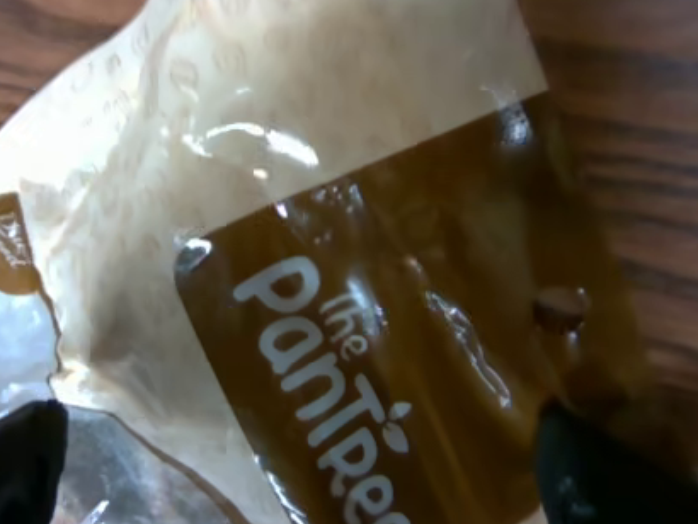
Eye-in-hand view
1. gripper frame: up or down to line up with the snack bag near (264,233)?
You'd move up.
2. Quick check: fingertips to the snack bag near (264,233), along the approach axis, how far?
0.9 centimeters forward.
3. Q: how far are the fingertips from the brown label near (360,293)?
Around 2.7 centimeters, I'd say.
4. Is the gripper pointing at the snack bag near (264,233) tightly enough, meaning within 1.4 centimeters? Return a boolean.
false
